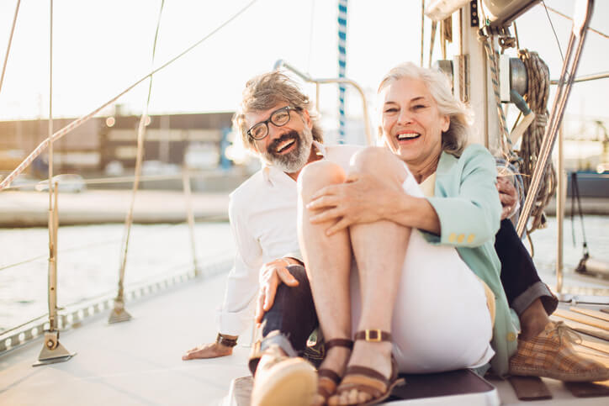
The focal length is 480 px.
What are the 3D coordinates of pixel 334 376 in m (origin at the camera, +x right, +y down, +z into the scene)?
(0.05, 0.29, 0.79)

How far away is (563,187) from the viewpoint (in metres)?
2.36

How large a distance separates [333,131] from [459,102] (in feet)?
4.25

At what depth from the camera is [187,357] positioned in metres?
1.58

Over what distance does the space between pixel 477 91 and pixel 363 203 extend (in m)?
1.12

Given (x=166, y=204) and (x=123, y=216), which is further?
(x=166, y=204)

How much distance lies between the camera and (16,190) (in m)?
2.24

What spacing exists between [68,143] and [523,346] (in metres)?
30.7

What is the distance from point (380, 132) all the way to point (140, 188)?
20808 mm

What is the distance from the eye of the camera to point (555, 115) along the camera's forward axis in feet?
3.83

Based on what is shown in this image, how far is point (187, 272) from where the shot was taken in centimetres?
315

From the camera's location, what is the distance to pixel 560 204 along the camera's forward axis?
2256 millimetres

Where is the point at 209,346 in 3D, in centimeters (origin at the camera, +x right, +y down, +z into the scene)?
(-32, 48, 159)

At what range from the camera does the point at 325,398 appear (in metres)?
0.75

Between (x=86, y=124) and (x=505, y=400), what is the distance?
28.8 meters

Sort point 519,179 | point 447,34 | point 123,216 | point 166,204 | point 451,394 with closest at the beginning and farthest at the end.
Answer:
1. point 451,394
2. point 519,179
3. point 447,34
4. point 123,216
5. point 166,204

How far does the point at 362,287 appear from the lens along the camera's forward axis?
845 millimetres

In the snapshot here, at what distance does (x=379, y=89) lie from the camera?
123 cm

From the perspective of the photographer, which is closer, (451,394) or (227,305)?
(451,394)

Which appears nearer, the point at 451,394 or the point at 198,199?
the point at 451,394

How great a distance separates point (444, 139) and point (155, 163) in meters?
29.4

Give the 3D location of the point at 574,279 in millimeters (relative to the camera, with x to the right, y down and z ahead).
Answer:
(1617, 459, 2865)

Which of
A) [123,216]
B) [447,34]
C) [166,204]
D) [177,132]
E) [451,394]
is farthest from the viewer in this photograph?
[177,132]
